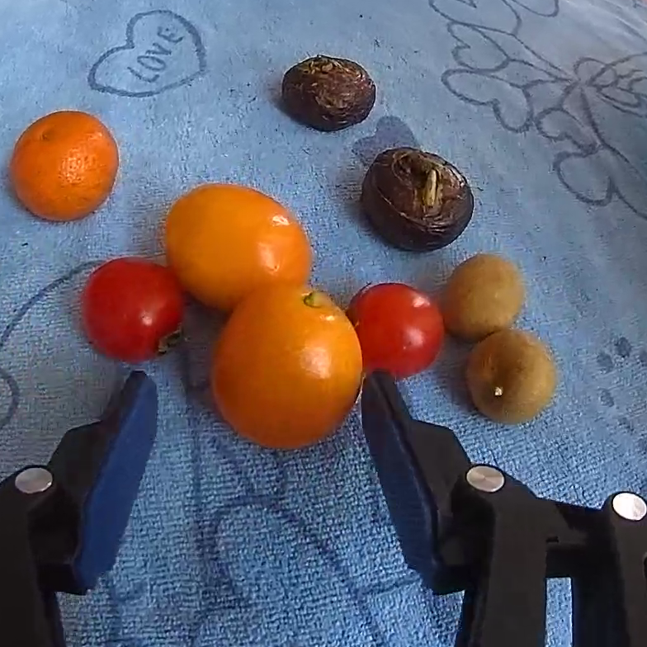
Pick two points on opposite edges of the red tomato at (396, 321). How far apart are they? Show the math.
Real size ≈ 2.6 cm
Endpoints: (385, 284), (413, 375)
Apparent size = √((413 − 385)² + (375 − 284)²) = 95 px
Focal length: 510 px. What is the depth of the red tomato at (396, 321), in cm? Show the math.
Distance = focal length × real size ÷ apparent size = 510 × 2.6 ÷ 95 = 14.0 cm
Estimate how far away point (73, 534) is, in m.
0.067
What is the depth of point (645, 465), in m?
0.115
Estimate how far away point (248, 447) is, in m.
0.126
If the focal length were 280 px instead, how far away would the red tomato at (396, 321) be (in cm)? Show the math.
Distance = focal length × real size ÷ apparent size = 280 × 2.6 ÷ 95 = 7.7 cm
